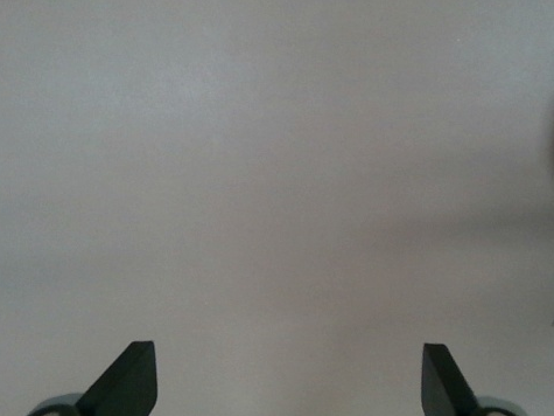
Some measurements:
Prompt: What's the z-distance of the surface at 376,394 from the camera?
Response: 61 centimetres

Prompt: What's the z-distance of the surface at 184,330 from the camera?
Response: 62 centimetres

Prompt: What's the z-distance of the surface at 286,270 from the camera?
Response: 59 centimetres

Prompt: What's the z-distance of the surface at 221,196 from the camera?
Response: 58 centimetres

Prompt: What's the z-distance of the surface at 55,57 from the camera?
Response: 57 centimetres

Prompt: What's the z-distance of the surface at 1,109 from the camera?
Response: 59 centimetres

